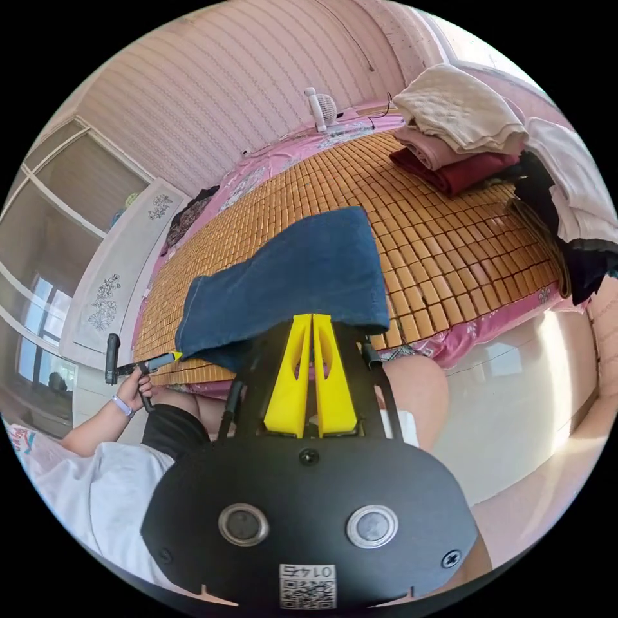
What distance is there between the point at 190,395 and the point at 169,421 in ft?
0.493

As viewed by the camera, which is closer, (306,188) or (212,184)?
(306,188)

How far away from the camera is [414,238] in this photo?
0.813 feet

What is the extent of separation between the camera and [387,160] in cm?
35.2

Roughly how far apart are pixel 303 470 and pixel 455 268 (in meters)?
0.285

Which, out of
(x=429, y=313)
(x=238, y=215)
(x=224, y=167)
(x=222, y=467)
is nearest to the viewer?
(x=222, y=467)

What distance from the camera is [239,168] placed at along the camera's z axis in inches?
41.65

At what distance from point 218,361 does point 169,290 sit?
1.980 ft

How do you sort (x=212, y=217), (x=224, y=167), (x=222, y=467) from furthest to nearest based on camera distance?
(x=224, y=167) > (x=212, y=217) > (x=222, y=467)

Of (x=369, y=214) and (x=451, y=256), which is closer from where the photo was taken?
(x=451, y=256)

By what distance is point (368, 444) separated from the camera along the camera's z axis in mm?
46

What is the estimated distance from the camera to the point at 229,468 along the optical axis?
0.039 m

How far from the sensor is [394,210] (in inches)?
11.17

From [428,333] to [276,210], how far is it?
1.623 ft

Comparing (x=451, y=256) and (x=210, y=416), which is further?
(x=210, y=416)

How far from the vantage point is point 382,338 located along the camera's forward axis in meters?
0.225

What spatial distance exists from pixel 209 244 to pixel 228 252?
204 mm

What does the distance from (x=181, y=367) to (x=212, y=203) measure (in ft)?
3.437

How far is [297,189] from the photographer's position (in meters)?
0.472

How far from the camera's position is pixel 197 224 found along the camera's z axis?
882 mm

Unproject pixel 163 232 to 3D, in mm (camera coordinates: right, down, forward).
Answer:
(-1252, -699, 1127)

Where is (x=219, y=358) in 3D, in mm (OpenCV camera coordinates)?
(-185, 86, 330)

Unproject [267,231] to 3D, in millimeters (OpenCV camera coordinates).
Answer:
(-119, -225, 447)
